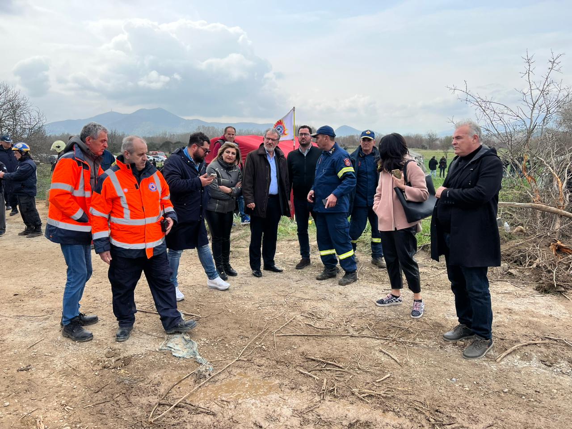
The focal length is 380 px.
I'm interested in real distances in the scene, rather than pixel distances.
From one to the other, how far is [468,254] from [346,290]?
2127 millimetres

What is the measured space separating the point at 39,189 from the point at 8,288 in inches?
465

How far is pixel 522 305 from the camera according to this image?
4.54m

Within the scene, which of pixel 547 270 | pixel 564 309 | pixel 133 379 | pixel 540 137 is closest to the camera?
pixel 133 379

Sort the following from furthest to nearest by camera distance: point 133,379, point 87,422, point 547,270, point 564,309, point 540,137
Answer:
point 540,137 > point 547,270 > point 564,309 > point 133,379 > point 87,422

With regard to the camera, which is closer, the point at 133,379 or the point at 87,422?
the point at 87,422

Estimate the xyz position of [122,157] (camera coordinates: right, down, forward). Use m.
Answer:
(-1.49, -0.52, 3.46)

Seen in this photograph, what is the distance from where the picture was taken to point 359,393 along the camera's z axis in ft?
9.52

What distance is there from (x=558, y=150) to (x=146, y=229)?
7.32 m

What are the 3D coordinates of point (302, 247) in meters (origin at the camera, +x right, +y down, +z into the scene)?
(0.27, 0.54, 6.16)

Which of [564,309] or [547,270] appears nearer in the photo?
[564,309]

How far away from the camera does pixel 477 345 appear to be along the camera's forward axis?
135 inches

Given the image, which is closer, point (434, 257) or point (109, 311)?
point (434, 257)

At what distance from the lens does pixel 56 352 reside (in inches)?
138

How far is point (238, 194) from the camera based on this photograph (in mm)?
5395

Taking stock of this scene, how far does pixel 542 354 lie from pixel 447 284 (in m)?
1.85

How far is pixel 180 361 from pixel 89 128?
7.57ft

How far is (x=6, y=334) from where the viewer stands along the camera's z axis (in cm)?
385

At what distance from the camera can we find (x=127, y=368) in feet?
10.7

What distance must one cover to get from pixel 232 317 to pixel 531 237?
4.72m

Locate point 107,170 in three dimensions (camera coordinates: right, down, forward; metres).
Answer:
(-1.61, -0.40, 3.42)

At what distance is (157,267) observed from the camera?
12.1 ft

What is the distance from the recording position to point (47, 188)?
1594cm
